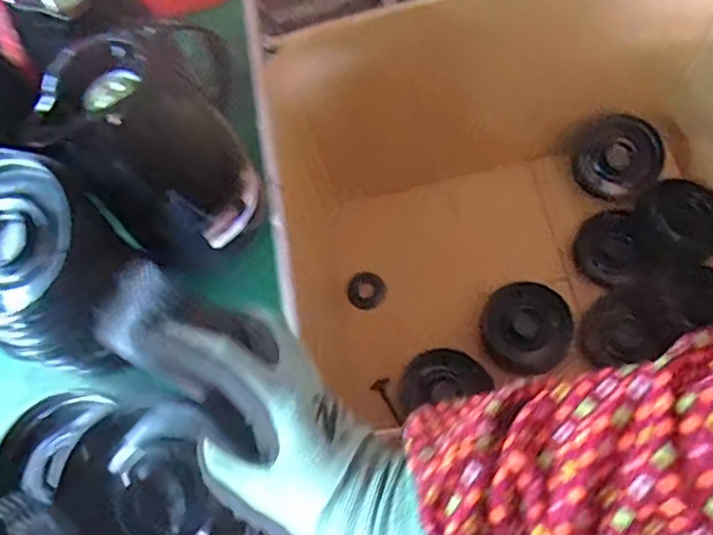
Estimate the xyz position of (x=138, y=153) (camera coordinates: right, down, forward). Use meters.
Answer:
(-0.168, -0.088, 0.470)

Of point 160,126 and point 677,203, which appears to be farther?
point 677,203

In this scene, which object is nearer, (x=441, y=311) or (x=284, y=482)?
(x=284, y=482)

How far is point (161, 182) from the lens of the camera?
488mm

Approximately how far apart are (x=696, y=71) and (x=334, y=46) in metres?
0.512

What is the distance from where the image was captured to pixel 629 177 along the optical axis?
0.918 meters

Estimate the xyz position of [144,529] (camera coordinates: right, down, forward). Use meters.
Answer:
(-0.126, 0.156, 0.362)

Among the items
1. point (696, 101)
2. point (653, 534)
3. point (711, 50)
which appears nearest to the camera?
point (653, 534)

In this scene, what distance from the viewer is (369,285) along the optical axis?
0.954m

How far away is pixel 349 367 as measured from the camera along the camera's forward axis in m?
0.929

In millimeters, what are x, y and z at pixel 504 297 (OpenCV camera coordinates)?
(213, 42, 873)

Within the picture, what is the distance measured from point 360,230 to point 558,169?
0.323m

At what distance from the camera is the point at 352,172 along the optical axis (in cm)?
95.5

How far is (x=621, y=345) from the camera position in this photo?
86.2 cm

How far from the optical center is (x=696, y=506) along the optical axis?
0.847 ft

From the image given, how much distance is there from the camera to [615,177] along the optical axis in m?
0.923

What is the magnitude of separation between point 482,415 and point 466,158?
0.759m

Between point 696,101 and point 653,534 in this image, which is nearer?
point 653,534

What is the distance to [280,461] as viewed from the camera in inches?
12.48

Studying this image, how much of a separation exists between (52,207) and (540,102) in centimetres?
72.3

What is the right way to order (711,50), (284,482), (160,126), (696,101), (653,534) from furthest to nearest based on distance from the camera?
(696,101) > (711,50) > (160,126) > (284,482) > (653,534)

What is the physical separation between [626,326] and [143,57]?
28.43 inches

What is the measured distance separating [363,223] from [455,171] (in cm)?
19.2
